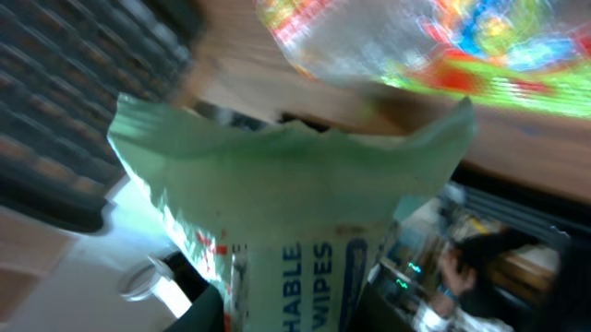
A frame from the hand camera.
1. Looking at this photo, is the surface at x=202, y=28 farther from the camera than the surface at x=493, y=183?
yep
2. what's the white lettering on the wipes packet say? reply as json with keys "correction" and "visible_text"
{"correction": "the lettering is dark blue, not white", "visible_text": "...hable wipes"}
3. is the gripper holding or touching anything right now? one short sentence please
it seems to be holding a pale green packet of wipes.
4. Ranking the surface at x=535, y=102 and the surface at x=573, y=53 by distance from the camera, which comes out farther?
the surface at x=535, y=102
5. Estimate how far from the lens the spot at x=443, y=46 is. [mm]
~136 mm
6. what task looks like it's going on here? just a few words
picking up or moving a packet
